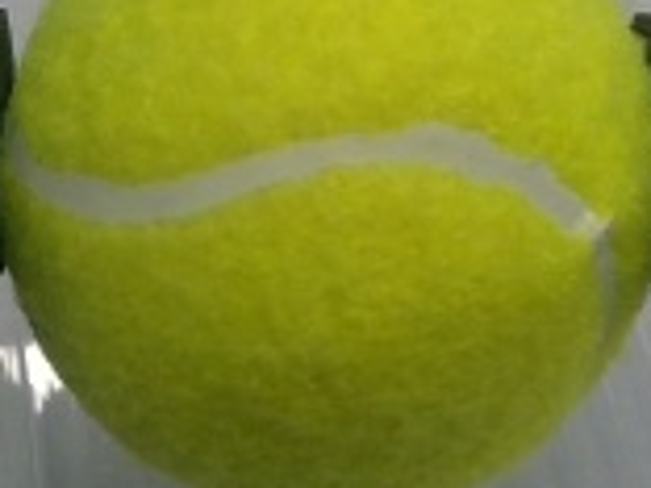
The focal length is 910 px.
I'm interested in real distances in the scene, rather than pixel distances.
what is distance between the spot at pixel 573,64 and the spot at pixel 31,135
Roughly 5.3 centimetres.
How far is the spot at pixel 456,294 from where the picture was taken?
8.1 centimetres or so.
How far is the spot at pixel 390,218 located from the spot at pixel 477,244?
~0.8 centimetres
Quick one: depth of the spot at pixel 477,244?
Close to 8.0 centimetres.
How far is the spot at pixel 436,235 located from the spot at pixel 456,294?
Around 0.6 centimetres, point to point.
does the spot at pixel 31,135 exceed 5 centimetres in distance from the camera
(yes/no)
yes
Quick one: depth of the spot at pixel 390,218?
About 7.8 centimetres from the camera.
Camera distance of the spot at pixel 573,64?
Depth: 8.5 centimetres.
